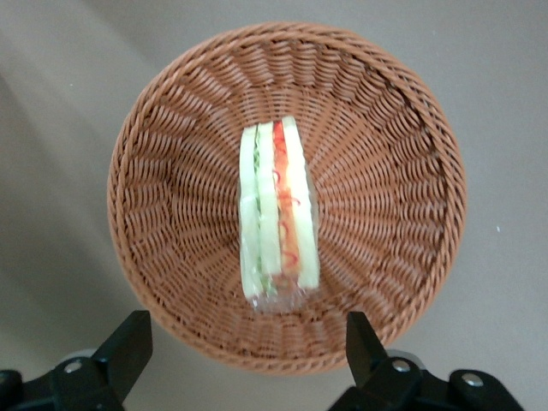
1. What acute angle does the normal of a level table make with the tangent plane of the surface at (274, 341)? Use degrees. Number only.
34
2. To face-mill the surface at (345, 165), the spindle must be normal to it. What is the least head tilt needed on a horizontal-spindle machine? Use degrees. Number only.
86
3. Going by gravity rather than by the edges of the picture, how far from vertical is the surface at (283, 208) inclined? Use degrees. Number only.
49
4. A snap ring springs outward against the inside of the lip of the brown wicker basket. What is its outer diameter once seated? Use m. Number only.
0.275
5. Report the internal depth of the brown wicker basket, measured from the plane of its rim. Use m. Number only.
0.042
